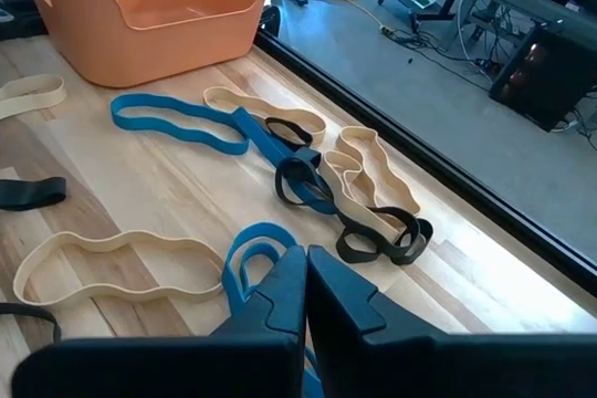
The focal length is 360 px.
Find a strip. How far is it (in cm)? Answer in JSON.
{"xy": [17, 195], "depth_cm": 28.5}
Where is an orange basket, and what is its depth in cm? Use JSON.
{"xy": [129, 42], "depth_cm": 37.4}
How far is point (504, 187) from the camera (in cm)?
190.3
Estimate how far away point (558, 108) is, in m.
2.312
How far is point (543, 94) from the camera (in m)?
2.339
